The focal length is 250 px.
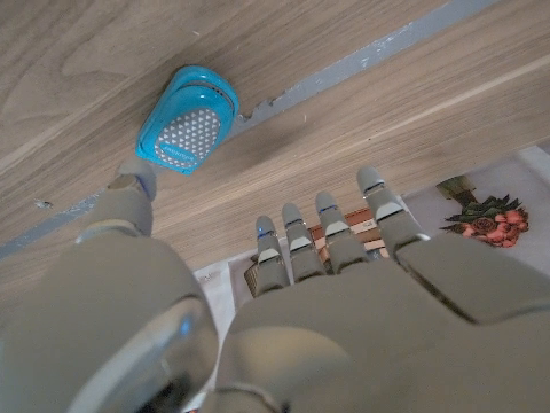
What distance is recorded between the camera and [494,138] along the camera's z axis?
358mm

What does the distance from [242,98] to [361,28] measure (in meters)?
0.098

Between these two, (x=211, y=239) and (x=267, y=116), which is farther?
(x=211, y=239)

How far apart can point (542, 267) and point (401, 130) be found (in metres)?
0.230

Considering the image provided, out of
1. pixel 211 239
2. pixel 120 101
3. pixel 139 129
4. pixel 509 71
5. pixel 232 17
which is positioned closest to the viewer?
pixel 232 17

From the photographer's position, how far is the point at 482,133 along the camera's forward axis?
13.50 inches

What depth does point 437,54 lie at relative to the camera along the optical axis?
0.228 meters

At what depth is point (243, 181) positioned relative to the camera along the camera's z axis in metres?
0.305

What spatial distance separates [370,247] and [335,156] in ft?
0.534

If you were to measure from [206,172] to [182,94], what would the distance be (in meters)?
0.115

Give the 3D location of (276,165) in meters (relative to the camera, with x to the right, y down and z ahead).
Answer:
(0.001, -0.043, 0.295)

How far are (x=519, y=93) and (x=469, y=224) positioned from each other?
156mm

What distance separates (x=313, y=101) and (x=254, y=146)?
68mm

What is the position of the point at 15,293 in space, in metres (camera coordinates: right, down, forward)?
(-0.449, 0.138, 0.403)

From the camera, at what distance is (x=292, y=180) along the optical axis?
32.8cm

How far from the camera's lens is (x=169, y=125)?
0.587ft

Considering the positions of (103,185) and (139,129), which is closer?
(139,129)

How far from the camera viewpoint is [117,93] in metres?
0.181

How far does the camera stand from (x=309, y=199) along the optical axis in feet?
1.234

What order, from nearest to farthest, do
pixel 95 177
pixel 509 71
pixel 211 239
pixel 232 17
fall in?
pixel 232 17 < pixel 95 177 < pixel 509 71 < pixel 211 239

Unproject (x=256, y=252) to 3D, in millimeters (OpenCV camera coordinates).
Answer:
(-37, 79, 468)

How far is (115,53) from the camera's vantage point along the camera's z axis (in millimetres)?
160

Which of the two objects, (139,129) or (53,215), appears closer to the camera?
(139,129)
